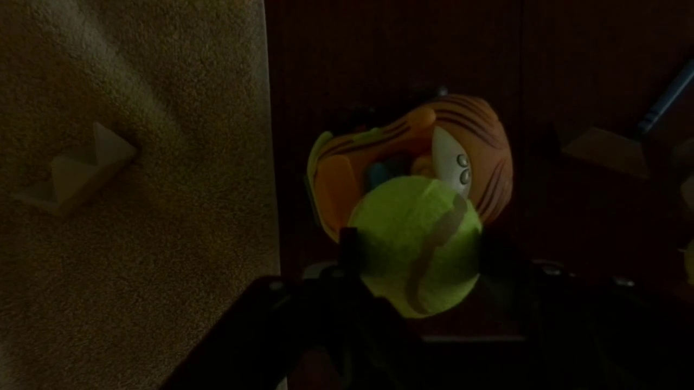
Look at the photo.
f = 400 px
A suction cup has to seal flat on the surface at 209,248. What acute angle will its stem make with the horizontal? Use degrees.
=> around 89 deg
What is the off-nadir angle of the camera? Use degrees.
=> around 9 deg
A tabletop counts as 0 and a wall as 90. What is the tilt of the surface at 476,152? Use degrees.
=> around 17 deg
